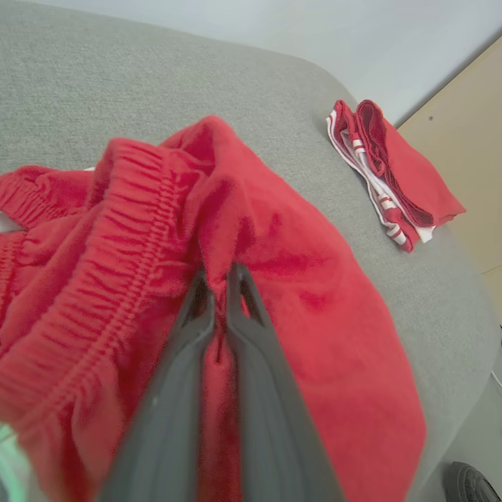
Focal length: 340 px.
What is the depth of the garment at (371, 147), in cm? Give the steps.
Real span ≈ 16.8 cm
Opposite edges: (338, 101), (432, 230)
Span in pixels = √((432 − 338)² + (230 − 101)²) = 160 px
Distance = focal length × real span ÷ span in pixels = 340 × 16.8 ÷ 160 = 35.7 cm
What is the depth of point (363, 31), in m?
0.700
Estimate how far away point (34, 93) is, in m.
0.203
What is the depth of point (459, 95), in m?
0.858
